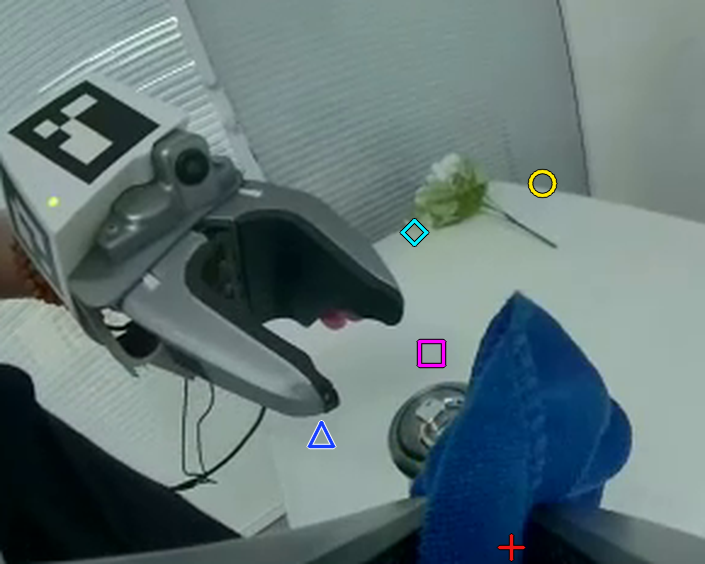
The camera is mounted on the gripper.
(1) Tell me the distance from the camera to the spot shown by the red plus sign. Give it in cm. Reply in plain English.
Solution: Judging by eye, the spot shown by the red plus sign is 6.4 centimeters from the camera.
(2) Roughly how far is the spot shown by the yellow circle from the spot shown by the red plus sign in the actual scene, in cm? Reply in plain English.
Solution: The vector from the spot shown by the yellow circle to the spot shown by the red plus sign has a length of 125.8 centimeters.
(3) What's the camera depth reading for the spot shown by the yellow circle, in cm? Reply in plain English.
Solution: The estimated depth of the spot shown by the yellow circle from the camera is 110.2 centimeters.
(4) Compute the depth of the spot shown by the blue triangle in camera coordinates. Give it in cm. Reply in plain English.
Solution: The z-distance from the camera to the spot shown by the blue triangle is 36.3 centimeters.
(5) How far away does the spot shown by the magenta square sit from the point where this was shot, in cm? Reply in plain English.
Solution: The spot shown by the magenta square appears at a camera distance of 38.8 centimeters.
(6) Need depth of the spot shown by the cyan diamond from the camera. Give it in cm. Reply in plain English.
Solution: Looking through the camera, the spot shown by the cyan diamond is about 70.1 centimeters away.
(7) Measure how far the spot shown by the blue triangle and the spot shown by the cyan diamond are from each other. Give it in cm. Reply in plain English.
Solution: The distance from the spot shown by the blue triangle to the spot shown by the cyan diamond is 44.4 centimeters.
